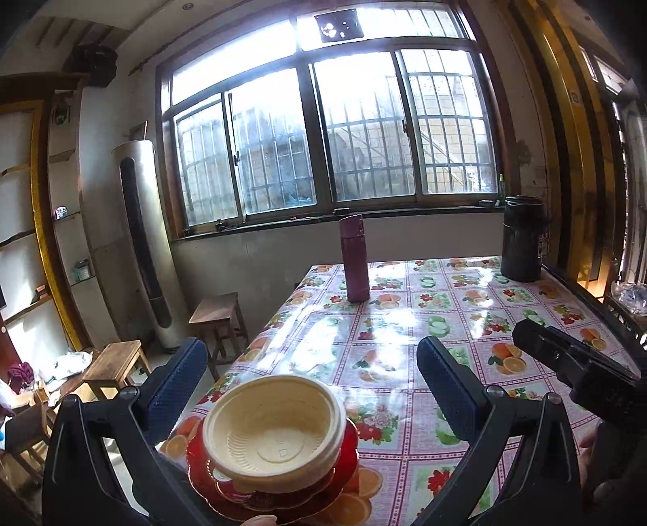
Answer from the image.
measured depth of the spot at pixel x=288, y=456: 20 centimetres
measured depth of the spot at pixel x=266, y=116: 158 centimetres
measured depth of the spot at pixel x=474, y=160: 136 centimetres
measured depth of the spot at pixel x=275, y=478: 14 centimetres
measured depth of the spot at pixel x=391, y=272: 79 centimetres
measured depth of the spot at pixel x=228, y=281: 187 centimetres
